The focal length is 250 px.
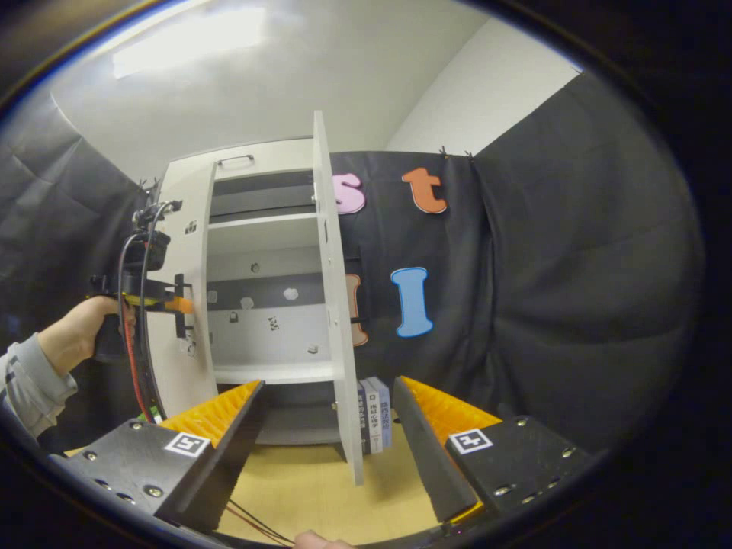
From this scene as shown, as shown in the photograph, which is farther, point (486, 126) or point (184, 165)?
point (486, 126)

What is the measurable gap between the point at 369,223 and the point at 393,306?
0.40 meters

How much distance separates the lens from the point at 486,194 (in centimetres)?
102.2

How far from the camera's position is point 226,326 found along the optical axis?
2.517 feet

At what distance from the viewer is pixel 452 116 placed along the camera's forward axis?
115.0 centimetres

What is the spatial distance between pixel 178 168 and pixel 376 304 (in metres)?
0.88

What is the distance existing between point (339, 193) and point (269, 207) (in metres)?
0.33

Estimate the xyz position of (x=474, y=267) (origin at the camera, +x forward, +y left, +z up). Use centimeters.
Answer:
(98.2, -47.1, 3.7)

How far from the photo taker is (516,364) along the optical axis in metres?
0.85

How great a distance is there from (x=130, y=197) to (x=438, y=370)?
1679 mm

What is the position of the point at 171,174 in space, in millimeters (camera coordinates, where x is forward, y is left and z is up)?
(470, 528, 331)

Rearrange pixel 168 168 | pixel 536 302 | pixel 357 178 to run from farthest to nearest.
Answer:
pixel 357 178 → pixel 536 302 → pixel 168 168

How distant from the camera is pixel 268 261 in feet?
2.73

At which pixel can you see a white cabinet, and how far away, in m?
(255, 157), 0.567 m

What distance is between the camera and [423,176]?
105.8cm

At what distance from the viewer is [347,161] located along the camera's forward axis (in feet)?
3.38

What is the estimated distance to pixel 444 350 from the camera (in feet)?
3.14

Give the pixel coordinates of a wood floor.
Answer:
(313,489)
